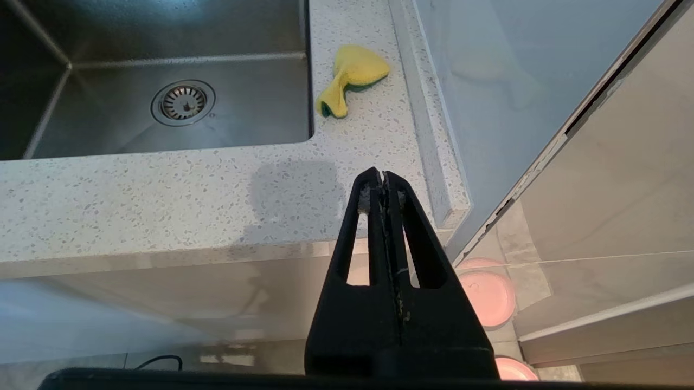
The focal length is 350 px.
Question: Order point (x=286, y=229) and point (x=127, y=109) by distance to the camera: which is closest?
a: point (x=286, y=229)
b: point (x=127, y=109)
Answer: a

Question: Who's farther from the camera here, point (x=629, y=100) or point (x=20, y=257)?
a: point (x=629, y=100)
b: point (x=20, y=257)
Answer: b

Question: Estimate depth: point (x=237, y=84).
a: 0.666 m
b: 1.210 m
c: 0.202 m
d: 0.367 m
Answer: a

